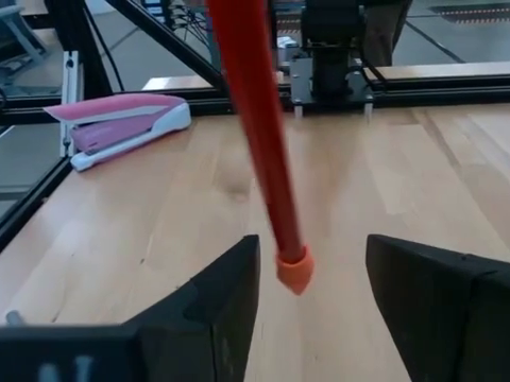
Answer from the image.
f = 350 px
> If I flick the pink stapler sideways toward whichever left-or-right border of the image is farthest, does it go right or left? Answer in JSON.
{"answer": "right"}
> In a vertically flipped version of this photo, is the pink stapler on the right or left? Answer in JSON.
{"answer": "left"}
